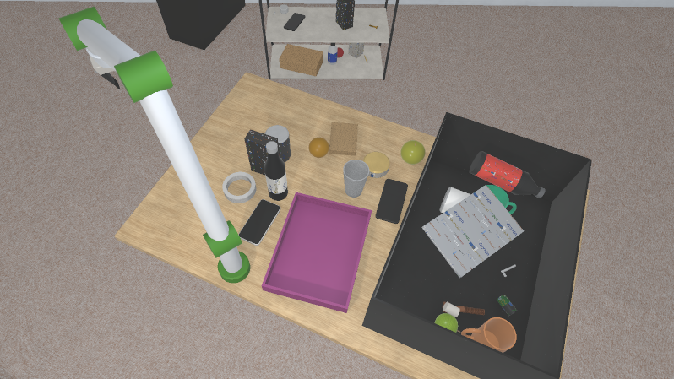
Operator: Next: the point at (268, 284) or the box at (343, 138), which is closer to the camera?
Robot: point at (268, 284)
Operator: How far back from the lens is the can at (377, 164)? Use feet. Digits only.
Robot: 4.4
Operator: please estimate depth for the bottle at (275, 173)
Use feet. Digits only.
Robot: 3.9
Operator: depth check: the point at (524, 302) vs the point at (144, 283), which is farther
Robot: point at (144, 283)
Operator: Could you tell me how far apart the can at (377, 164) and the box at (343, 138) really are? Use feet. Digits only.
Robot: 0.5
